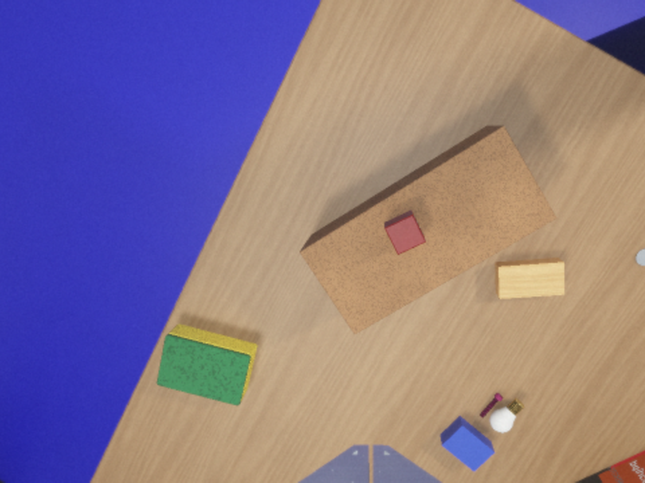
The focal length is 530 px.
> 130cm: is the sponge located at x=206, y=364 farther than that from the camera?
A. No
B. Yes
A
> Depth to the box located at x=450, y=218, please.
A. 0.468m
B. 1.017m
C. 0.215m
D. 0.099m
A
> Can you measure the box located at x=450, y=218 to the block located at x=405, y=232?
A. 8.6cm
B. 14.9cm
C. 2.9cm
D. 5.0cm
D
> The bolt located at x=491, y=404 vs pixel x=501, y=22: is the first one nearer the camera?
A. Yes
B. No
B
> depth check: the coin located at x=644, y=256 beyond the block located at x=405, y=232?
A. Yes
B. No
A
